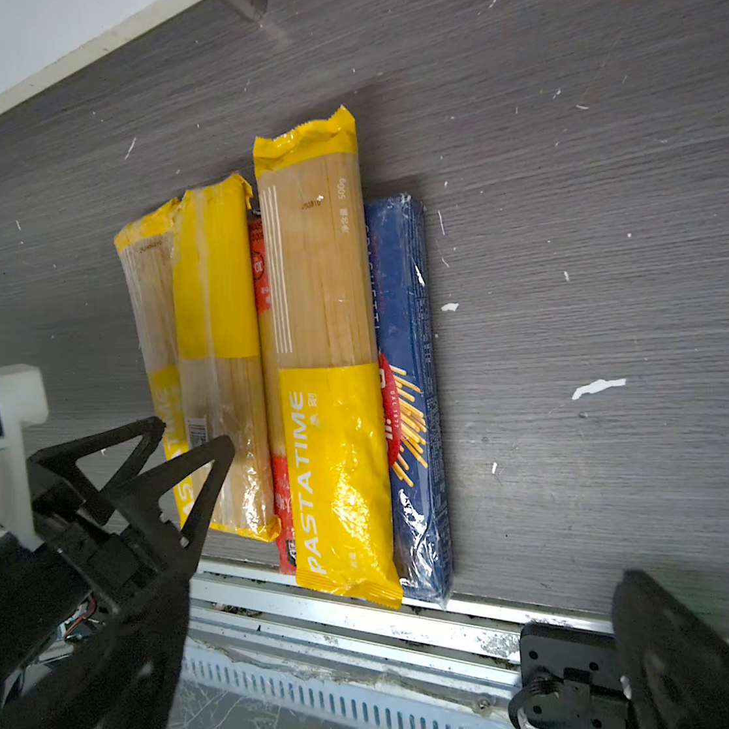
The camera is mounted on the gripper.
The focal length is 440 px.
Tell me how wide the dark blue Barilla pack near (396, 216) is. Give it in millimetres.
38 mm.
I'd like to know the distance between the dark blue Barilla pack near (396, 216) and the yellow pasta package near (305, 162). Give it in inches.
2.7 in.
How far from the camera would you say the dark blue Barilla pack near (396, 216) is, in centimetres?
29.8 cm.
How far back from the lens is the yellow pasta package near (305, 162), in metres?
0.291 m.
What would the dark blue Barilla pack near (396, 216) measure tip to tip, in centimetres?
26.8 cm.
